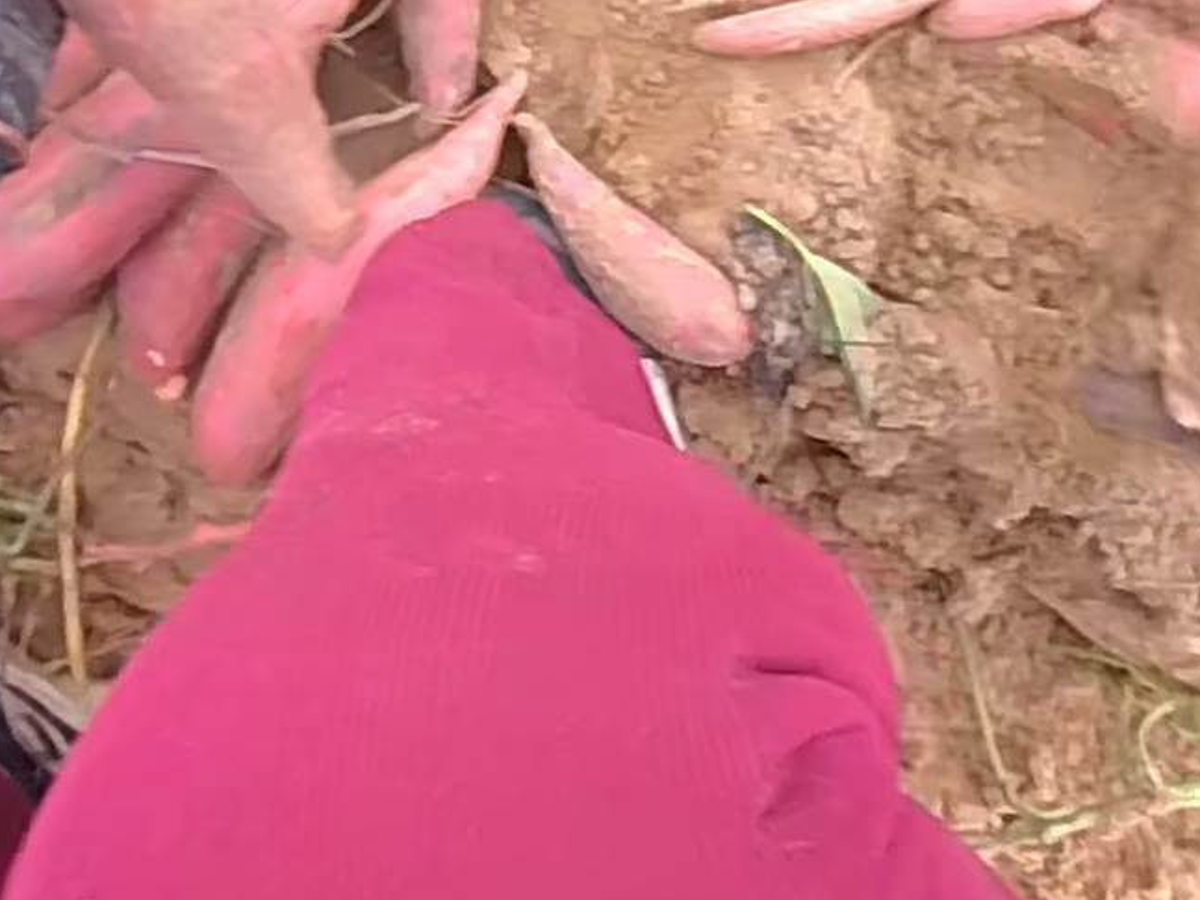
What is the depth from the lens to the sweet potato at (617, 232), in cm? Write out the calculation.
Edge pixels: (525, 160), (751, 347)
True size parallel to the image plane ≈ 12.9 cm
Size in the image = √((751 − 525)² + (347 − 160)²) = 293 px
Focal length ≈ 1230 px
Depth = focal length × true size / size in the image = 1230 × 12.9 / 293 = 54.2 cm
